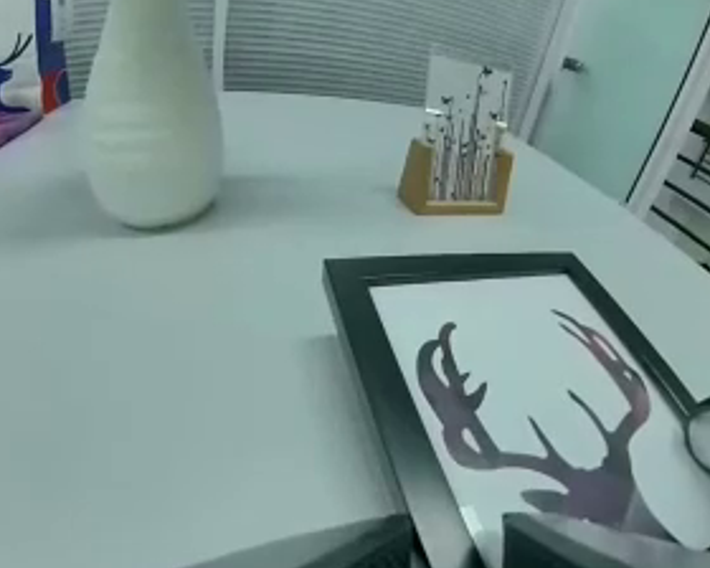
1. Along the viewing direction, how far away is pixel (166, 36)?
About 21.7 centimeters.
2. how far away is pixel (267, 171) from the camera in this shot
Roughly 38.3 centimeters.
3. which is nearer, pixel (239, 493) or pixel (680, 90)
Pixel (239, 493) is closer.
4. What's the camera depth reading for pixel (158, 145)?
I'd estimate 23.9 centimeters.
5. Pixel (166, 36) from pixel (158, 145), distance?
They're about 6.7 centimeters apart.
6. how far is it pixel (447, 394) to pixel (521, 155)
57.2 centimeters or so.
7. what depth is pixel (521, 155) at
Roughly 58.3 centimeters.
